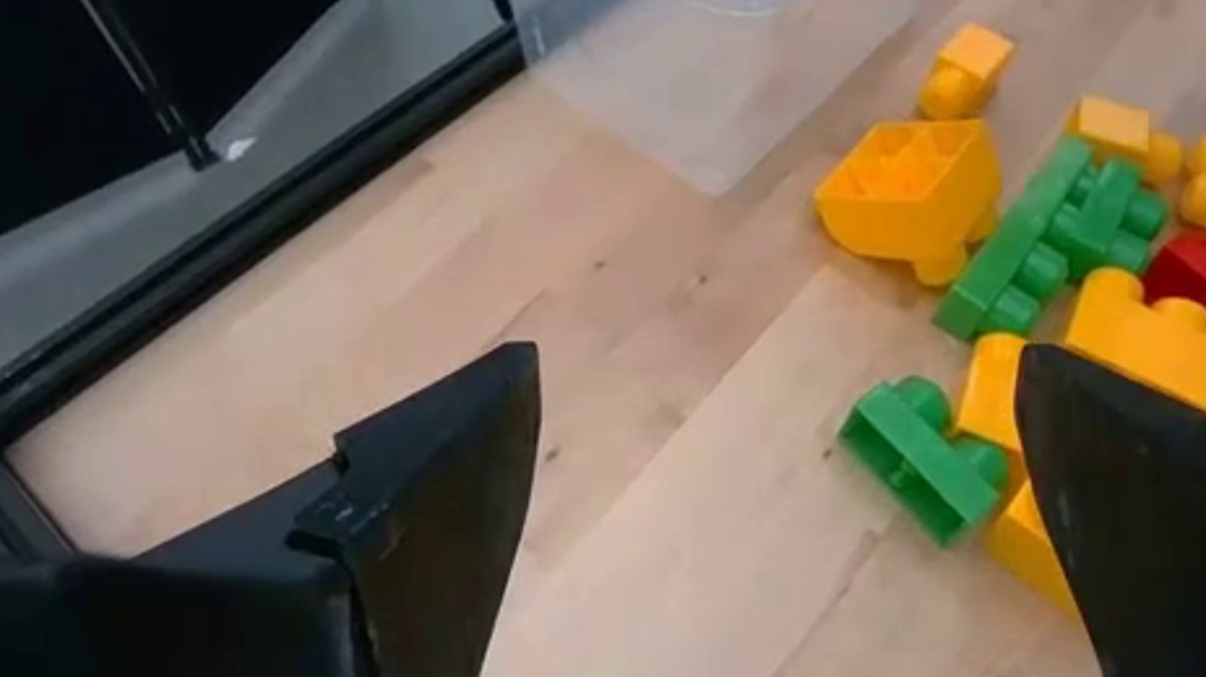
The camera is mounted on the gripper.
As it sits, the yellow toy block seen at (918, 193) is 6 cm tall.
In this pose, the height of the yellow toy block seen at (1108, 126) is 3 cm.
